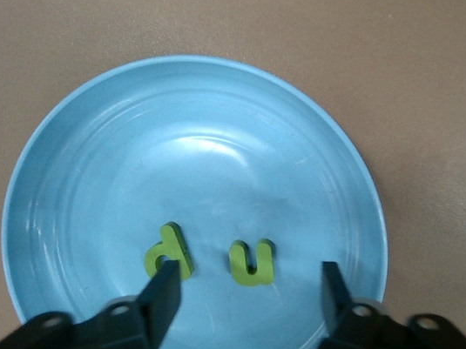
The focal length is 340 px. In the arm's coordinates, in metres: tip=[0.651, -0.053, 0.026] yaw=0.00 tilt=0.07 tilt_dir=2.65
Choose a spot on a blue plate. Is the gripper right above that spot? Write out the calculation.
Blue plate: at (95, 140)
Spot straight below the gripper: (253, 274)
Offset right in the picture ≈ -0.085 m
Offset up in the picture ≈ 0.074 m
Picture right, in the arm's axes = (cos(yaw), sin(yaw)) = (cos(0.00), sin(0.00)) = (1.000, 0.000)
Picture up, in the arm's axes = (-sin(yaw), cos(yaw)) = (0.000, 1.000)
Move = offset right × picture right + offset up × picture up = -0.085 × (1.000, 0.000) + 0.074 × (0.000, 1.000) = (-0.085, 0.074) m
Target = tip + move = (0.651, -0.053) + (-0.085, 0.074) = (0.566, 0.021) m
Distance to move = √((-0.085)² + 0.074²) = 0.113 m
Lined up (within 0.02 m)? 0.113 ≥ 0.02, so no
